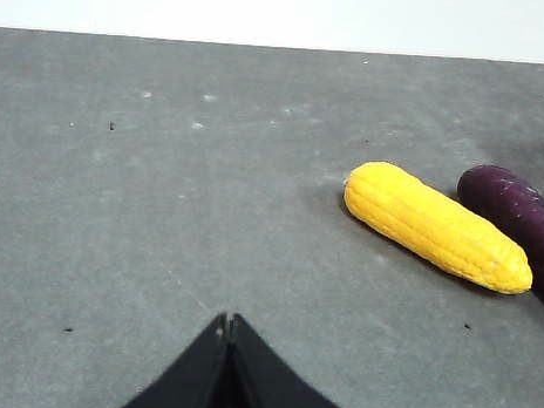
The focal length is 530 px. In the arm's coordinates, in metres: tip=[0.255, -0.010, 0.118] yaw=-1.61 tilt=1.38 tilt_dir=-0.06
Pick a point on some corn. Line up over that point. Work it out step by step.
Corn: pixel (436, 228)
Where the gripper would land: below the image
Offset right in the image ≈ 0.137 m
Offset up in the image ≈ 0.182 m
Image right, in the arm's axes = (cos(yaw), sin(yaw)) = (cos(-1.61), sin(-1.61)) = (-0.039, -0.999)
Image up, in the arm's axes = (-sin(yaw), cos(yaw)) = (0.999, -0.039)
Move = offset right × image right + offset up × image up = 0.137 × (-0.039, -0.999) + 0.182 × (0.999, -0.039) = (0.176, -0.144) m
New position = tip + move = (0.255, -0.010) + (0.176, -0.144) = (0.431, -0.154) m
Length of the move = √(0.176² + (-0.144)²) = 0.227 m
Lined up to begin with (within 0.02 m)? 0.227 ≥ 0.02, so no
